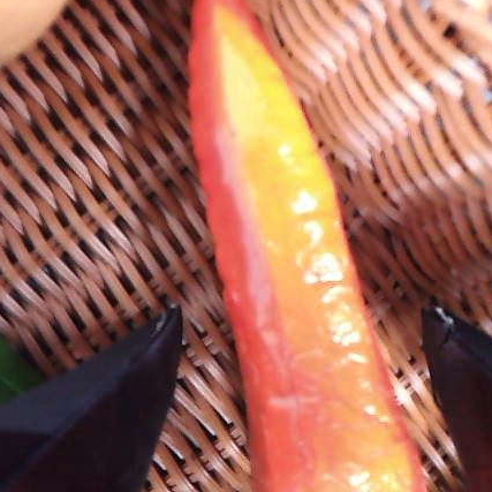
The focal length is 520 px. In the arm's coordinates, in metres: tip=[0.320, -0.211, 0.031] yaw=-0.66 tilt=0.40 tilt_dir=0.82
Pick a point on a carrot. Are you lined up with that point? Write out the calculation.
Carrot: pixel (284, 285)
Spot straight below the gripper: (302, 313)
Error right in the picture ≈ -0.005 m
Error up in the picture ≈ 0.011 m
Picture right, in the arm's axes = (cos(yaw), sin(yaw)) = (cos(-0.66), sin(-0.66)) = (0.790, -0.613)
Picture up, in the arm's axes = (-sin(yaw), cos(yaw)) = (0.613, 0.790)
Move = error right × picture right + error up × picture up = -0.005 × (0.790, -0.613) + 0.011 × (0.613, 0.790) = (0.003, 0.012) m
Goal = tip + move = (0.320, -0.211) + (0.003, 0.012) = (0.323, -0.199) m
Length of the move = √(0.003² + 0.012²) = 0.012 m
Lined up (within 0.02 m)? 0.012 < 0.02, so yes
